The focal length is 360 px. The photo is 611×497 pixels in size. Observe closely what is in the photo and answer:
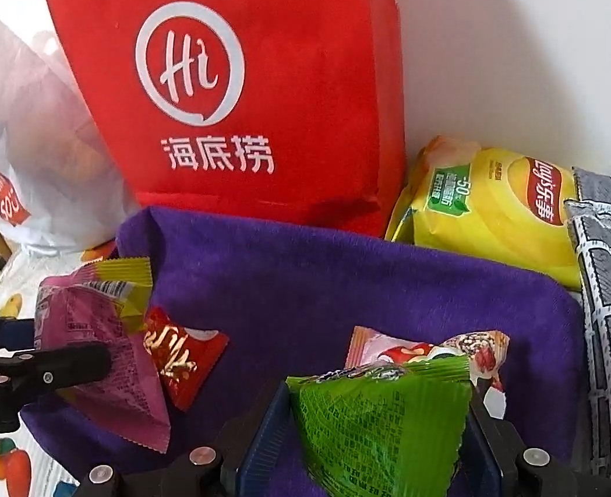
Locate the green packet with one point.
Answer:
[380,447]

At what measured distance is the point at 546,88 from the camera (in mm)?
218

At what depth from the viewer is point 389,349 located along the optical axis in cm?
15.9

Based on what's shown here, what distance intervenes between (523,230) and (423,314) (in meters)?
0.09

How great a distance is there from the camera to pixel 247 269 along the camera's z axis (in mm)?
264

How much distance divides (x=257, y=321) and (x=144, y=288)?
8.6 centimetres

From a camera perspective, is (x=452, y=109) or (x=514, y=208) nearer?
(x=514, y=208)

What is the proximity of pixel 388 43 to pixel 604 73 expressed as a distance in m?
0.18

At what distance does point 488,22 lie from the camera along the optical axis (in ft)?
0.67

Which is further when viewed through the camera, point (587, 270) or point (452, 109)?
point (452, 109)

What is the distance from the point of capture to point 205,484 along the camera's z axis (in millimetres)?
66

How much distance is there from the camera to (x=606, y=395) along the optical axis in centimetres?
11.4

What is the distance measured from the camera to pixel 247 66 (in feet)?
0.57

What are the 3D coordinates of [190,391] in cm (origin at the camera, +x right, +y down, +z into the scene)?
(-7.4, 8.5, 20.1)

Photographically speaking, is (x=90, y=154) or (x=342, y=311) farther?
(x=90, y=154)

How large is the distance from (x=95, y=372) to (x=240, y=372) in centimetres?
9.3

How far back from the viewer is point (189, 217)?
0.28 meters

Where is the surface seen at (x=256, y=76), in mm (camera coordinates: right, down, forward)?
(-29, -92, 176)
